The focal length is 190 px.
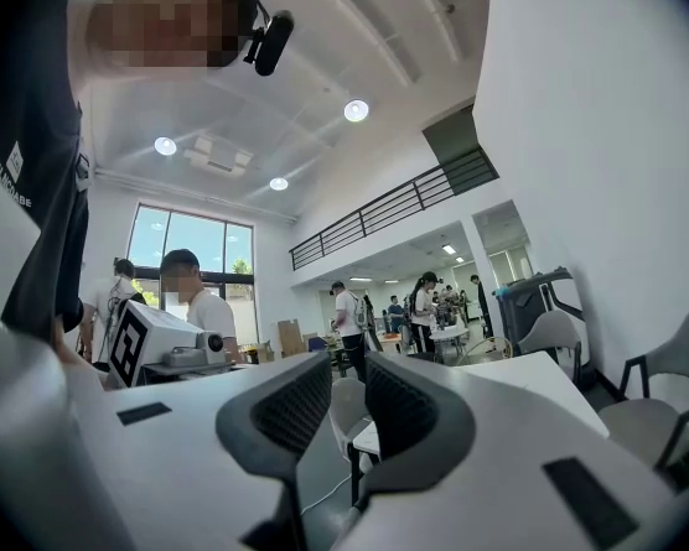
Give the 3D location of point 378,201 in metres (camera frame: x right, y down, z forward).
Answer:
(0.852, -1.873, 4.419)

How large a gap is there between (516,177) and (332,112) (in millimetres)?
3907

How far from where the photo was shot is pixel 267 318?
5.380 metres

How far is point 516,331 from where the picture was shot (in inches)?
49.26

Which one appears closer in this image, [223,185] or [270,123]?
[270,123]

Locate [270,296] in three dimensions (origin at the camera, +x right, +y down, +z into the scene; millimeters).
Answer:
(-2285, 666, 5592)

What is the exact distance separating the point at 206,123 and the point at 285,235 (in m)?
4.128

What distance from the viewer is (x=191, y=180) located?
397.2cm

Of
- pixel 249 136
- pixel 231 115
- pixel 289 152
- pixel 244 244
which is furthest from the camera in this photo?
pixel 244 244

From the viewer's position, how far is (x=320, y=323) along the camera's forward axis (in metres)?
6.536

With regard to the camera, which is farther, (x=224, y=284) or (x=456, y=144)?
(x=224, y=284)

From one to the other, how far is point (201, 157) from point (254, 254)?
310.1 centimetres

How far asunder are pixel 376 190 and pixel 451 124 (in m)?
2.544

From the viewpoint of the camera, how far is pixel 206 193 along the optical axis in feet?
14.935

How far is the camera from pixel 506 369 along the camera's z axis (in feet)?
2.150

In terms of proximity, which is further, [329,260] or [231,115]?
[329,260]

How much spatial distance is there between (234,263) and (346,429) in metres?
5.515

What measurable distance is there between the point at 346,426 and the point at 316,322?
5.724m

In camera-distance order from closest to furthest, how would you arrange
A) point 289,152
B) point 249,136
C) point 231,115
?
point 231,115 < point 249,136 < point 289,152

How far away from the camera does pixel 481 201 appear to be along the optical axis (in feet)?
9.120

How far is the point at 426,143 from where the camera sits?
3674mm

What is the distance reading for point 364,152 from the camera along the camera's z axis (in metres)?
4.571

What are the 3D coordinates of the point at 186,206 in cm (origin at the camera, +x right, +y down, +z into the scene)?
(-455.8, -191.0, 424.8)
